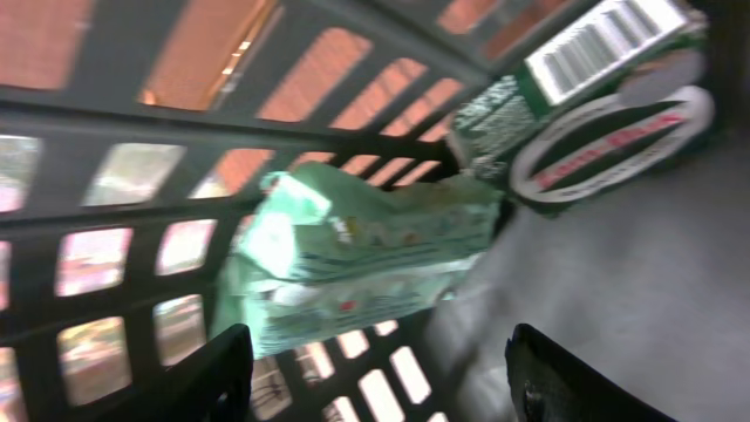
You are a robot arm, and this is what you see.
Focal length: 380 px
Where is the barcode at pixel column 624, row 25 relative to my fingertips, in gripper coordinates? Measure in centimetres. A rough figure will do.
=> Right by 6 centimetres; up by 7 centimetres; forward by 3 centimetres.
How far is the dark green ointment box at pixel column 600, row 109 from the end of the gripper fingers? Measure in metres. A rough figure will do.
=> Around 0.09 metres.
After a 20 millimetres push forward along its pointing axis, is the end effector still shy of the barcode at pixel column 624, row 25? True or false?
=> True.
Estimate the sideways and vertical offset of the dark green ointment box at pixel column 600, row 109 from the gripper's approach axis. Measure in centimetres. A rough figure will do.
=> Right by 6 centimetres; up by 5 centimetres.
